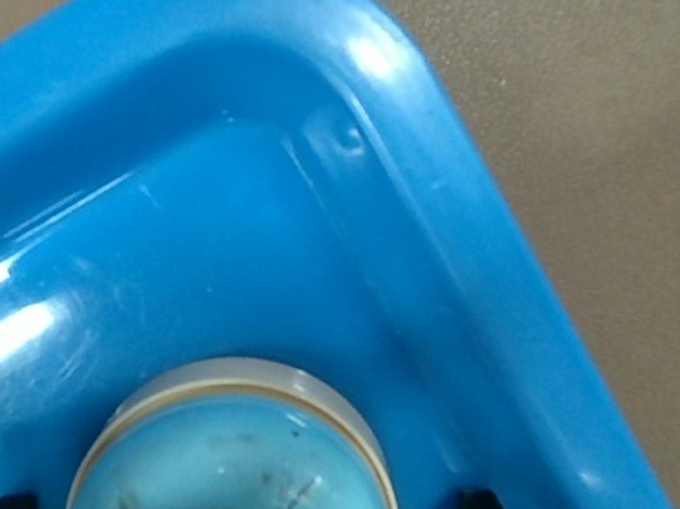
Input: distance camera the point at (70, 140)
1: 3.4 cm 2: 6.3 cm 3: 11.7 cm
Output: 3
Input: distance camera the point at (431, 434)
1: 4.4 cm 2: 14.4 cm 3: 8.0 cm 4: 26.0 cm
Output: 2
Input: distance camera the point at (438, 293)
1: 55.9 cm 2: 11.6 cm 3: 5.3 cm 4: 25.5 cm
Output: 2
